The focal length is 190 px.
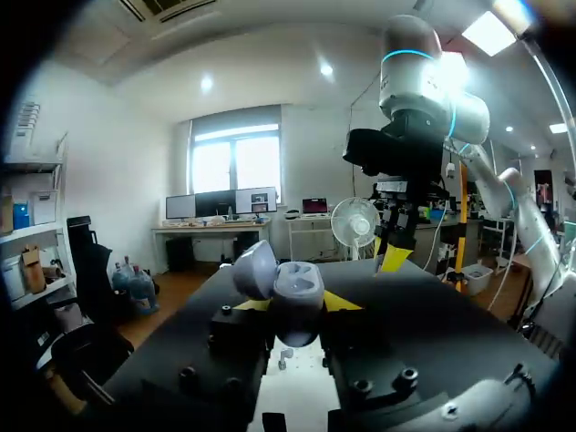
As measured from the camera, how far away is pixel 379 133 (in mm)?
161

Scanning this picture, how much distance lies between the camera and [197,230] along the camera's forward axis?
216.1 centimetres

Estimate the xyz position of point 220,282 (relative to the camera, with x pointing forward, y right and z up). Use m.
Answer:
(0.532, -0.207, -0.198)

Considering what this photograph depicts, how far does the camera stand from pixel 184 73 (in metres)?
1.579

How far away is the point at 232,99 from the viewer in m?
2.412

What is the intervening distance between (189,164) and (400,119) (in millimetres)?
3430

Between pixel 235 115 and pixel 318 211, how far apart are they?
2.103m

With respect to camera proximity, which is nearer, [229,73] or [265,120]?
[229,73]

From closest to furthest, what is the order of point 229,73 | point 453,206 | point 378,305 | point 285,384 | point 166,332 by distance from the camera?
1. point 285,384
2. point 166,332
3. point 378,305
4. point 229,73
5. point 453,206

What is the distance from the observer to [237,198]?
2.570 meters

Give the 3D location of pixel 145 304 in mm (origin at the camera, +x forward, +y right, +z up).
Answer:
(1338, -1408, -852)

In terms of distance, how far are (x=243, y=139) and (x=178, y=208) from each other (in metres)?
1.524

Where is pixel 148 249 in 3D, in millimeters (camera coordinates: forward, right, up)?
(2218, -2041, -469)

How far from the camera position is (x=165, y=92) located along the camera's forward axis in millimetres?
1814

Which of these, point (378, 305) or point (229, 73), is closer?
point (378, 305)

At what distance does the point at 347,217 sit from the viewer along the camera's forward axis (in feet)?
3.877

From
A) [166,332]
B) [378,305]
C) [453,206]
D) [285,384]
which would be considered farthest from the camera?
[453,206]

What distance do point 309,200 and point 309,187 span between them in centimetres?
31.5

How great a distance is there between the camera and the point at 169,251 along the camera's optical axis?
2646mm

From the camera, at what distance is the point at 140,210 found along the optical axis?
6.955 ft

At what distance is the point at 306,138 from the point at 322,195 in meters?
0.909

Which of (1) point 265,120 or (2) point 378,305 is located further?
(1) point 265,120

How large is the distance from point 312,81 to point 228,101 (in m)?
1.267
